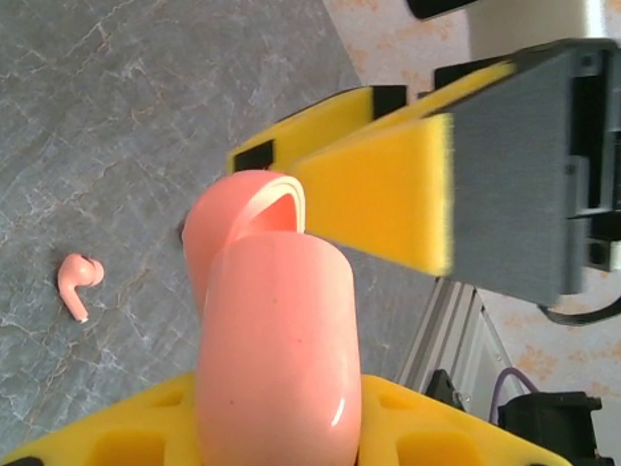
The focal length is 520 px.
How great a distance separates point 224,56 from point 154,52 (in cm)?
7.8

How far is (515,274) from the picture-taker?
0.401 ft

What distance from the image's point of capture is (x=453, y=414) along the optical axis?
74 millimetres

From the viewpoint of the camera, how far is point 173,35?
36.3 cm

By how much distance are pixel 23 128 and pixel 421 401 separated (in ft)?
0.808

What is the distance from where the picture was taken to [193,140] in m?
0.351

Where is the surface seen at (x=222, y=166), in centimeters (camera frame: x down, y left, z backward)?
(-4.8, 6.4, -37.0)

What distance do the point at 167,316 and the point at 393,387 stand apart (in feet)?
0.769

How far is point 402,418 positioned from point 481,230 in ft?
0.187

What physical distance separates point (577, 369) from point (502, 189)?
73.7 cm

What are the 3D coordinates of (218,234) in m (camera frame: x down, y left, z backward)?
(0.000, 0.015, -0.081)

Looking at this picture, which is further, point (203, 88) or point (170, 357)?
point (203, 88)

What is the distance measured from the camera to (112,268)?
0.890 ft

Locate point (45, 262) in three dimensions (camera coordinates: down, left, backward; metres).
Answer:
(0.014, 0.126, -0.241)

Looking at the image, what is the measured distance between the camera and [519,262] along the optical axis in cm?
12.2

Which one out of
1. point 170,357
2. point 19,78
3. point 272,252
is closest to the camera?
point 272,252

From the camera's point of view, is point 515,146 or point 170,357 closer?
point 515,146

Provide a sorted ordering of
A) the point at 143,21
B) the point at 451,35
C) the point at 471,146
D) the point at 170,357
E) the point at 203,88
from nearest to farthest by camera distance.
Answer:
the point at 471,146, the point at 170,357, the point at 143,21, the point at 203,88, the point at 451,35

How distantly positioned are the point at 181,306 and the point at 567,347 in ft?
2.035

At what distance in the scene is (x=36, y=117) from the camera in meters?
0.256

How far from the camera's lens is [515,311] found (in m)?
0.751

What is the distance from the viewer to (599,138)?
0.133m

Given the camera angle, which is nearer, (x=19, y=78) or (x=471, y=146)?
(x=471, y=146)
